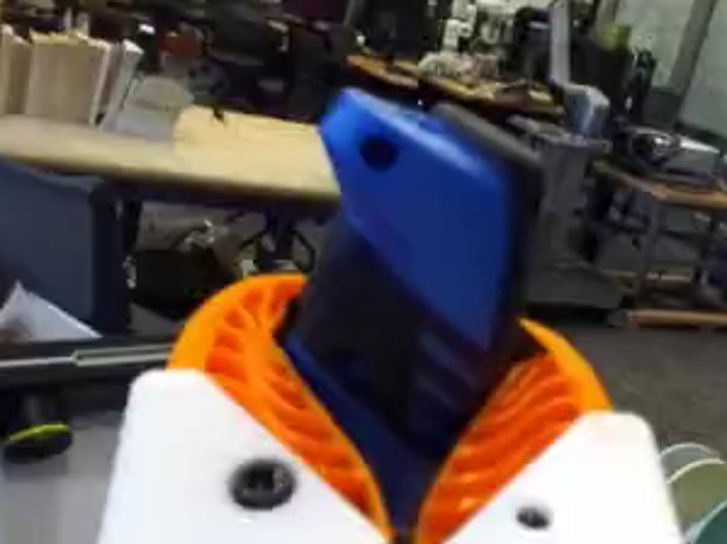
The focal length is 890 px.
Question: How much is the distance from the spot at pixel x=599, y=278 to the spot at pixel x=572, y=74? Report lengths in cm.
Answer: A string stretched from the spot at pixel x=599, y=278 to the spot at pixel x=572, y=74 would measure 94.0 centimetres.

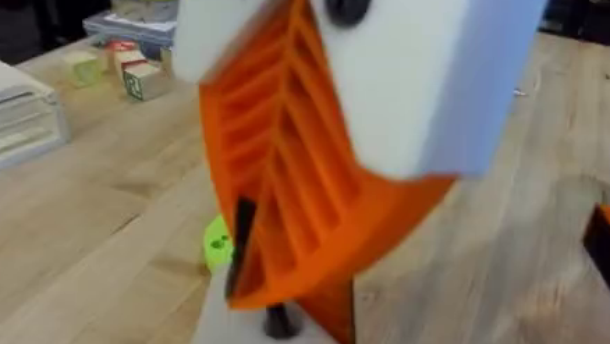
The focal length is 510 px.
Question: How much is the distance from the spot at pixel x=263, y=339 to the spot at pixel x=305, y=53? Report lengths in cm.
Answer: A string stretched from the spot at pixel x=263, y=339 to the spot at pixel x=305, y=53 would measure 7.0 centimetres.

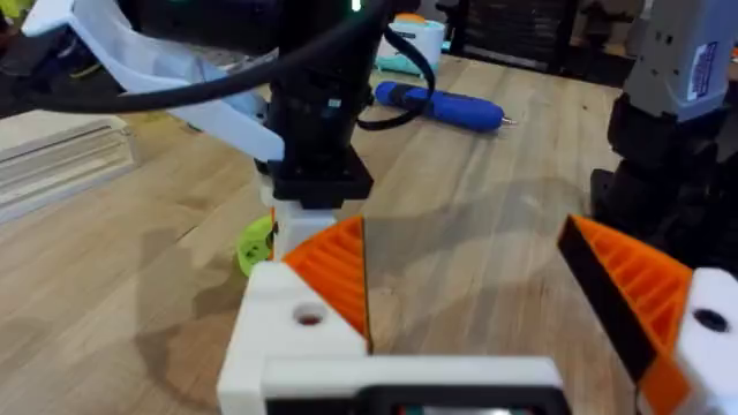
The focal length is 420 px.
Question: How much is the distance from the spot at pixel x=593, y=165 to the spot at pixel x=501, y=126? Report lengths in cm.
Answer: A string stretched from the spot at pixel x=593, y=165 to the spot at pixel x=501, y=126 would measure 14.9 centimetres.

